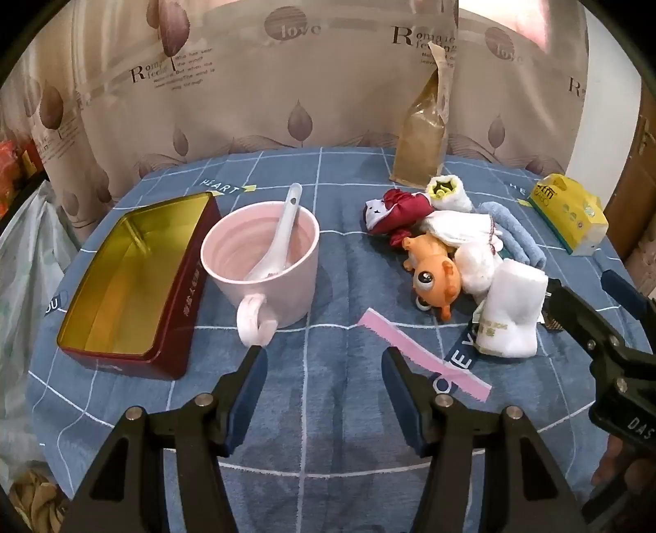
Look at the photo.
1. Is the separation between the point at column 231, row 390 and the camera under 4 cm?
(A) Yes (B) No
B
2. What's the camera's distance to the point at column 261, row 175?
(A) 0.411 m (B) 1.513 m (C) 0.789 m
A
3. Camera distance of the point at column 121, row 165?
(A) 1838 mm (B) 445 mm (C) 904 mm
B
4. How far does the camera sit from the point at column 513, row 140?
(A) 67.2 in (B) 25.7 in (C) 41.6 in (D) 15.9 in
D
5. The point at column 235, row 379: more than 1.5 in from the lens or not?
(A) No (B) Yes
B
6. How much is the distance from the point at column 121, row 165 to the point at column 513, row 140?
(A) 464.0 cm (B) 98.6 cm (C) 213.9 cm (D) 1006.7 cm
B
